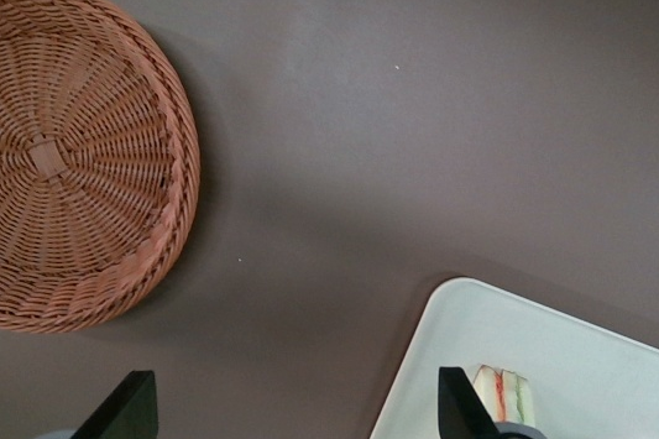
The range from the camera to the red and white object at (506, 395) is 17.1 in.
